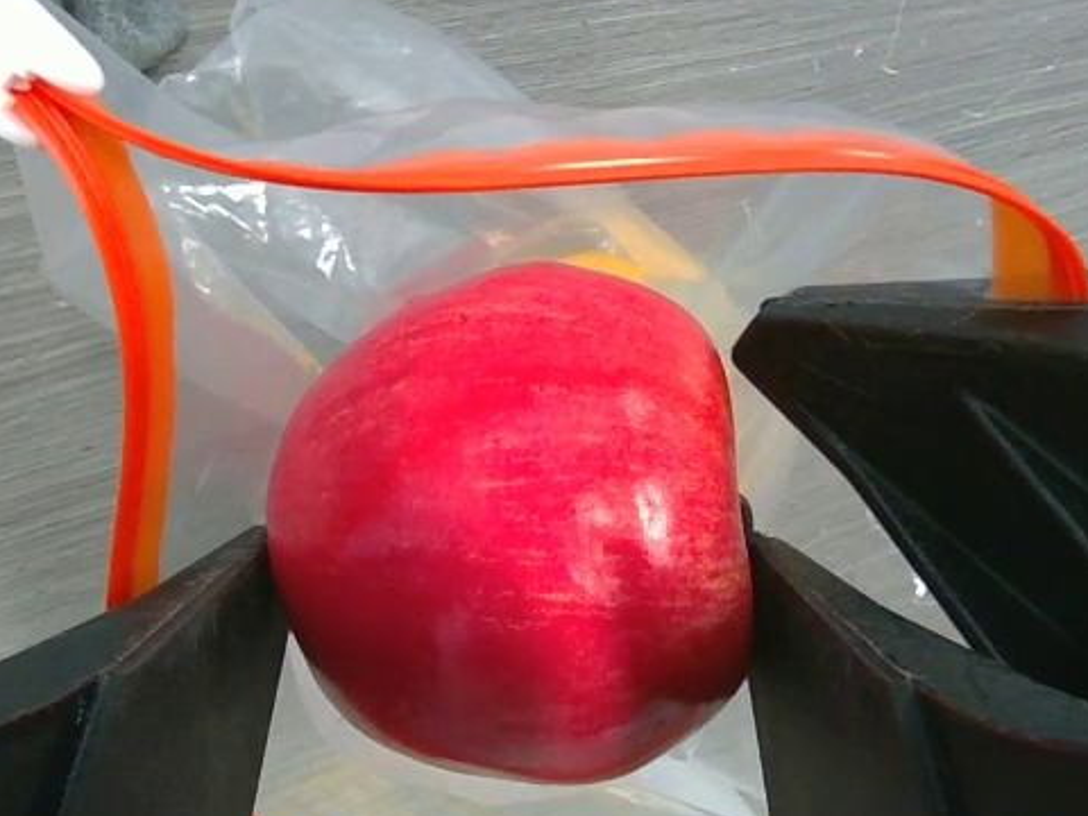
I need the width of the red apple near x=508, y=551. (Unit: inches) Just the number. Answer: 2.5
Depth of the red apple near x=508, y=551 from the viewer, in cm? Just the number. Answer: 10.4
